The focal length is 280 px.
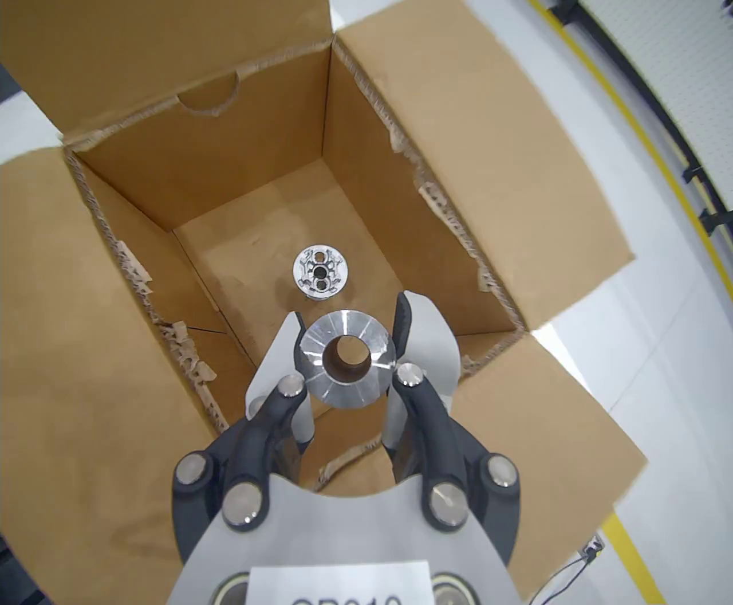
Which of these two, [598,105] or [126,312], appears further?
[598,105]

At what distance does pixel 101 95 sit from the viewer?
170mm

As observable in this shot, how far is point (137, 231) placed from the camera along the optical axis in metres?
0.23

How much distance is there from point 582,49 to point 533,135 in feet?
7.12

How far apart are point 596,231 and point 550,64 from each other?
188.4cm

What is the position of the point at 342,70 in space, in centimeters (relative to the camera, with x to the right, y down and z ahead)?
(-1.6, -21.0, 23.7)

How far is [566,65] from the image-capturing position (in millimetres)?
1384

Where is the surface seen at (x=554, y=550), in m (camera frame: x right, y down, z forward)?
(0.118, 0.148, 0.157)

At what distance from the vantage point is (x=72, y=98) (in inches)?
6.36

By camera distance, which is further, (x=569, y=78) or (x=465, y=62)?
(x=569, y=78)

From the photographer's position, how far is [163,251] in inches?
10.57

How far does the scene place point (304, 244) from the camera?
1.158 ft

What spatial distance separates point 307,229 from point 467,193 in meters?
0.21

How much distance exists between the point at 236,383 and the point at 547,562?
0.26m

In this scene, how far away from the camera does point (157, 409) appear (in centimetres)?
16.5

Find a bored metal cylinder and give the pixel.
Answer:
(347, 358)

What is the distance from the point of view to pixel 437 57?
0.23 metres
